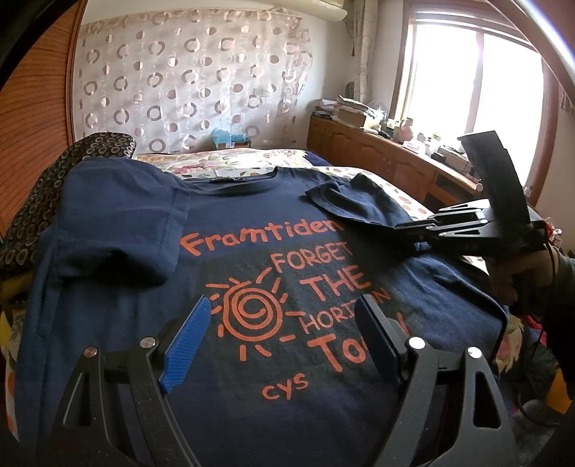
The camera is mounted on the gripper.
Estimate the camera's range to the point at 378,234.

0.25 m

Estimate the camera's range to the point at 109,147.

0.24 m

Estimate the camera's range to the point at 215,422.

0.10 m

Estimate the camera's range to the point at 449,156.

1.20 m

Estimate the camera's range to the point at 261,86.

1.66 m

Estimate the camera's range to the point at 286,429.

0.10 m

